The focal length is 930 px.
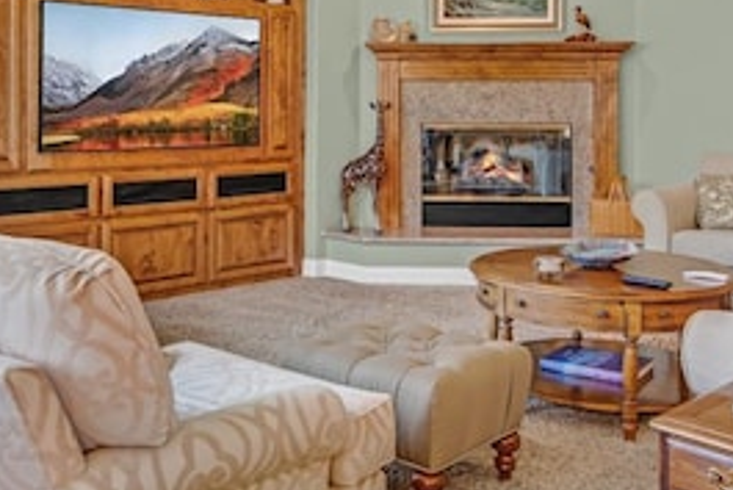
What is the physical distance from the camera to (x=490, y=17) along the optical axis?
682 centimetres

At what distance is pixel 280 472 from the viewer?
2.23 meters

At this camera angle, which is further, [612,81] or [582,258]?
[612,81]

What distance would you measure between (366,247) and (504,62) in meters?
1.69

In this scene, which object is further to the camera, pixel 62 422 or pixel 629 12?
pixel 629 12

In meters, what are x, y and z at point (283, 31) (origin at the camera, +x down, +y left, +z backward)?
(-1.56, 0.60, -6.64)

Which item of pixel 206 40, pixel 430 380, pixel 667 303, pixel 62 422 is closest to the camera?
pixel 62 422

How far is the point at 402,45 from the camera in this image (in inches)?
265

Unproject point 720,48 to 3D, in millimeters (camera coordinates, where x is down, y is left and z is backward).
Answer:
(-1380, -2480, -6401)

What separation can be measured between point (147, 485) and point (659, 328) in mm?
2360

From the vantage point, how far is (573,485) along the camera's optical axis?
10.9 feet

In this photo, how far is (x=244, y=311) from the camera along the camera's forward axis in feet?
19.5

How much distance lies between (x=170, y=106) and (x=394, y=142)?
172 centimetres

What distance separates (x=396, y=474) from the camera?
3.40 metres

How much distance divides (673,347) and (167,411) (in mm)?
3276

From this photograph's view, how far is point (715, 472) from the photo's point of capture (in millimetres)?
1948

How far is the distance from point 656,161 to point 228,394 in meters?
5.08

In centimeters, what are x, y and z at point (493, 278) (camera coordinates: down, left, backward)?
(13, -54, -401)

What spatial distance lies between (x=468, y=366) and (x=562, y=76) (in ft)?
13.9

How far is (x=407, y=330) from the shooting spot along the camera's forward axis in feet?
11.5

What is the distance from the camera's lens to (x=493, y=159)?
277 inches

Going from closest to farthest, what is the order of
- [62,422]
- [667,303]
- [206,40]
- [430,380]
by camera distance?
1. [62,422]
2. [430,380]
3. [667,303]
4. [206,40]

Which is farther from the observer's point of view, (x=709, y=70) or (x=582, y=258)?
(x=709, y=70)
